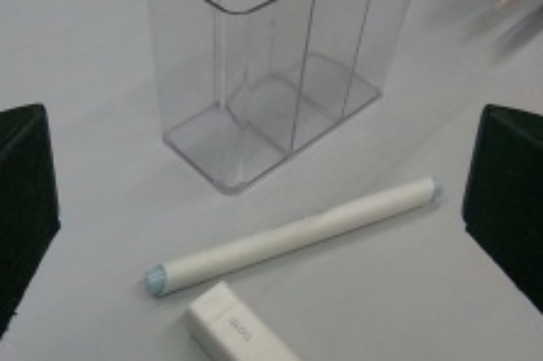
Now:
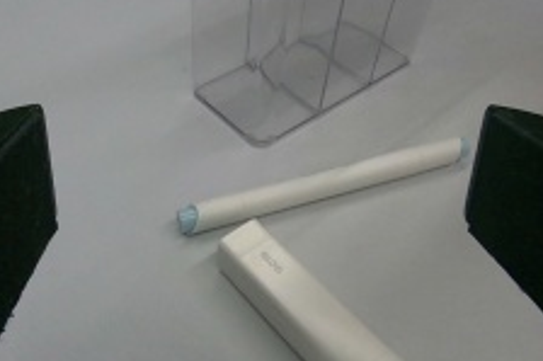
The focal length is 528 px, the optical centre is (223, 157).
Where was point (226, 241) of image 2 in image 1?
[195, 307]
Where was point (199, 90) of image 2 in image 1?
[168, 135]
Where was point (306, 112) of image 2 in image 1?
[277, 154]
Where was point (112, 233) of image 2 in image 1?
[80, 297]
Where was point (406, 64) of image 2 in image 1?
[378, 96]
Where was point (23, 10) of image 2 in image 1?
out of view
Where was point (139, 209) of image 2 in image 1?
[108, 269]
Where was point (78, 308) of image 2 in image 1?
out of view
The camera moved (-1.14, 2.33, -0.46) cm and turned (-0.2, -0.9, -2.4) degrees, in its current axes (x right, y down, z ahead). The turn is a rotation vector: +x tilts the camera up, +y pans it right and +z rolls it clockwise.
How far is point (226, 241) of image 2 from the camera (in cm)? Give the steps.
In image 1: (195, 307)
Lens distortion: small
Corrected for the turn = (195, 307) rotated by (0.2, 0.9, 2.4) degrees = (197, 304)
Shift in y = 304 - 241 = 63 px
Pixels from centre = 304 - 157 = 147 px
Depth = (focal length * move down - pixels from centre * move ahead) / shift = (528 * 2.33 - 147 * (-0.46)) / 63 = (1230.24 - (-67.62)) / 63 = 1297.86 / 63 = 20.6 cm
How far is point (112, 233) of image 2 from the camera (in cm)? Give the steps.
In image 1: (80, 297)
Lens distortion: small
Corrected for the turn = (80, 297) rotated by (0.2, 0.9, 2.4) degrees = (83, 289)
Shift in y = 289 - 233 = 56 px
Pixels from centre = 289 - 157 = 132 px
Depth = (focal length * move down - pixels from centre * move ahead) / shift = (528 * 2.33 - 132 * (-0.46)) / 56 = (1230.24 - (-60.72)) / 56 = 1290.96 / 56 = 23.1 cm
